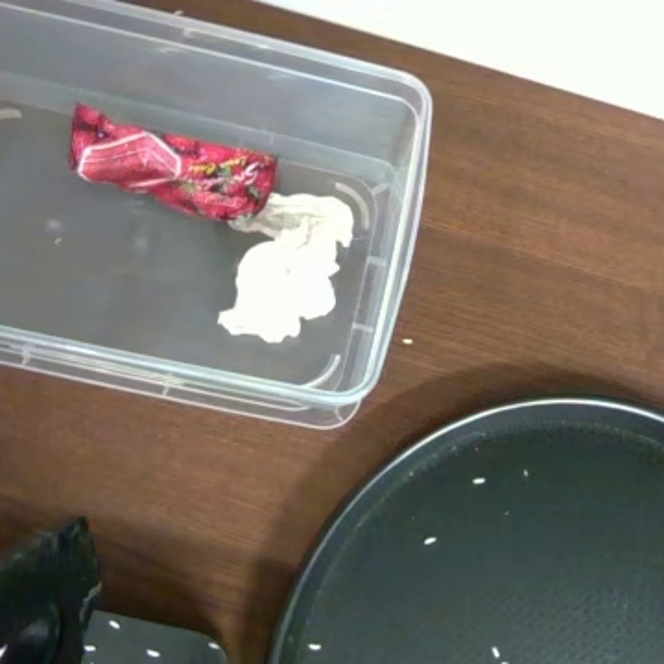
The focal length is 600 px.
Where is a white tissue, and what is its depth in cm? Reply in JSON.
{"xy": [307, 222], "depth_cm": 37.3}
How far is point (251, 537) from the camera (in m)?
0.348
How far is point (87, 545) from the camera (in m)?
0.093
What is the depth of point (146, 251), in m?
0.387
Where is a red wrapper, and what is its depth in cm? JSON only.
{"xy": [209, 177], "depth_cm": 38.2}
